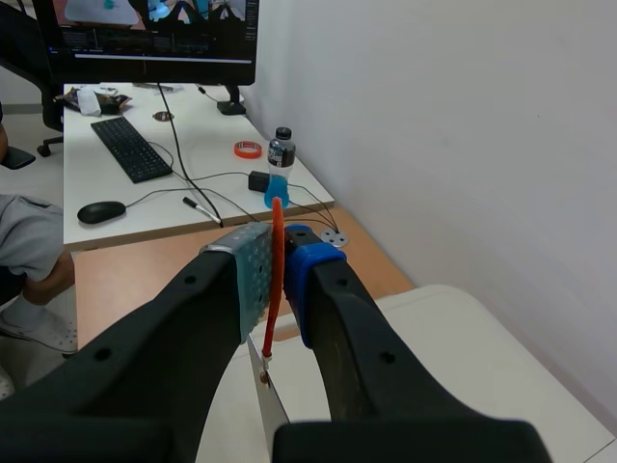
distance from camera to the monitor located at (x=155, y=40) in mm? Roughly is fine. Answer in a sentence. Its depth is about 1138 millimetres.
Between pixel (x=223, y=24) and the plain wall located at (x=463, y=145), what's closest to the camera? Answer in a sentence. The plain wall located at (x=463, y=145) is nearer the lens.
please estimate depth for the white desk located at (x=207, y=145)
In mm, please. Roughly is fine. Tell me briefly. Close to 1282 millimetres.
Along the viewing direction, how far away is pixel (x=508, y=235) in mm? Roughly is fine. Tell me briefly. 665 millimetres from the camera.
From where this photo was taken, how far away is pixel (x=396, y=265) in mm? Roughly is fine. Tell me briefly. 958 millimetres, roughly.
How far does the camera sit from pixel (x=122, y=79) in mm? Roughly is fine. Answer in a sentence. That's 1169 millimetres.
